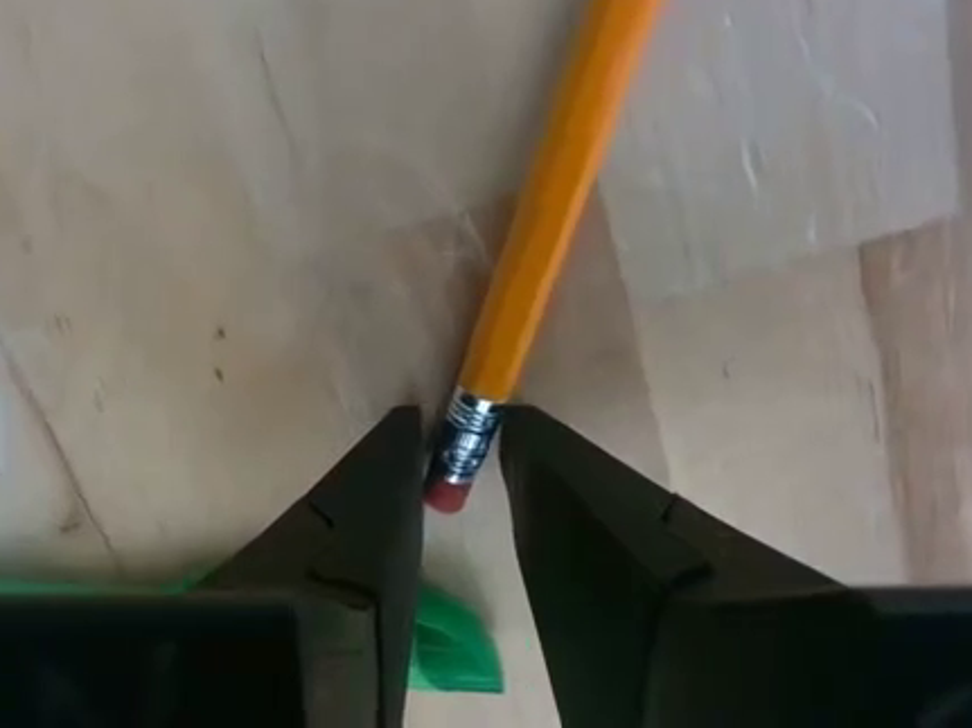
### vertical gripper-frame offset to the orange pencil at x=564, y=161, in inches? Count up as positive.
+1.6

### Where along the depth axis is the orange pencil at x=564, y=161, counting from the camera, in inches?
3.7

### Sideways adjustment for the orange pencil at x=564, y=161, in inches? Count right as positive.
+0.3

